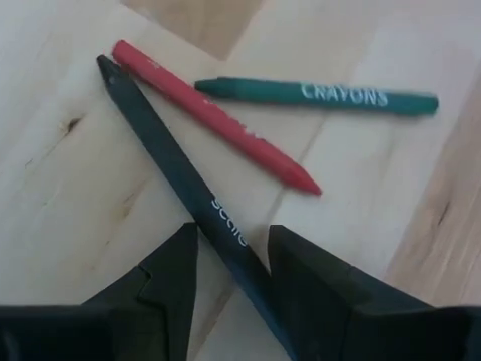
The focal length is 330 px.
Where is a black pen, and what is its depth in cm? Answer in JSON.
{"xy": [219, 230], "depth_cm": 9.2}
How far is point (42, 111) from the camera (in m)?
0.095
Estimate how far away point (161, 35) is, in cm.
10.0
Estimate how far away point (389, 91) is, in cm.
10.5
